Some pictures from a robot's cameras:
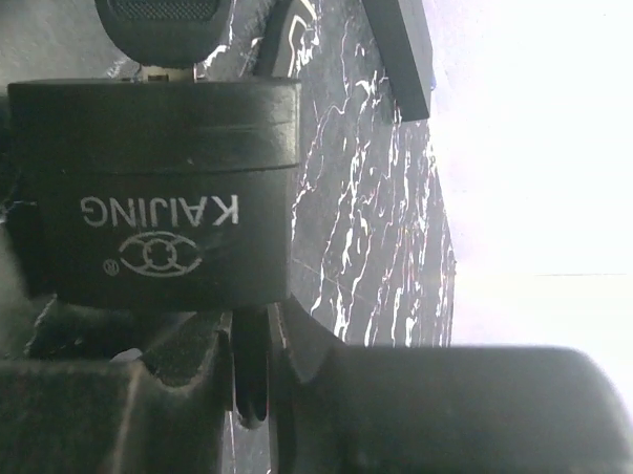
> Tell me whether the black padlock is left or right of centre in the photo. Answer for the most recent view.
left
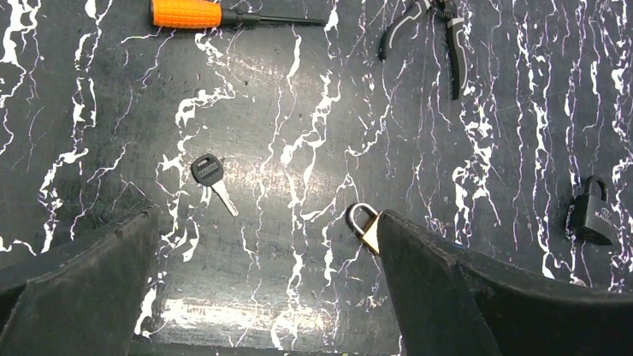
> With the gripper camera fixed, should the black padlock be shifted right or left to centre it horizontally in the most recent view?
left
